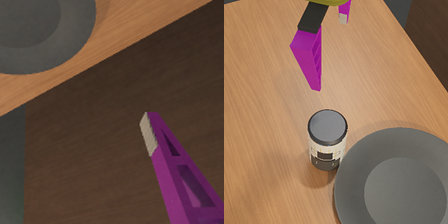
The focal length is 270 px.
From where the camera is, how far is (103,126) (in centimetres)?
75.0

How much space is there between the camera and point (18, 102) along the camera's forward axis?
60.5cm

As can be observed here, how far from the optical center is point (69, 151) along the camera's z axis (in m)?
0.771

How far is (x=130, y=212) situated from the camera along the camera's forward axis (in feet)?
2.083

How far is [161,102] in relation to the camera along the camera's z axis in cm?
70.0
